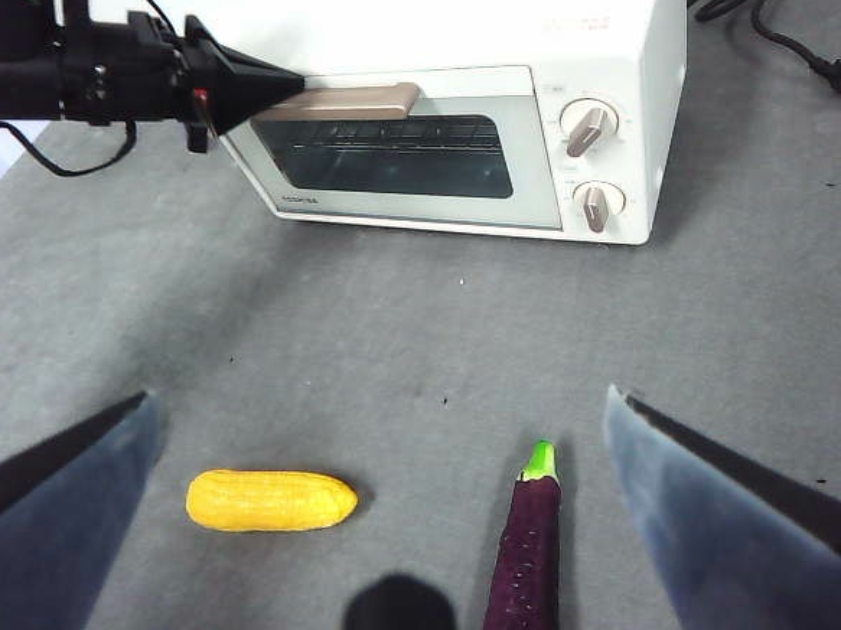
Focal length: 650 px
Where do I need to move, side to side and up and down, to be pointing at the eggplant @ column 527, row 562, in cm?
Move 8.2 centimetres right and 22.6 centimetres down to align with the eggplant @ column 527, row 562.

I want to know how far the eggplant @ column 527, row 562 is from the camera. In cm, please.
Approximately 39.1 centimetres.

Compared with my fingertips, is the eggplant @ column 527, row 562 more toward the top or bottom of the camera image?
The eggplant @ column 527, row 562 is nearer the bottom of the camera image than the fingertips.

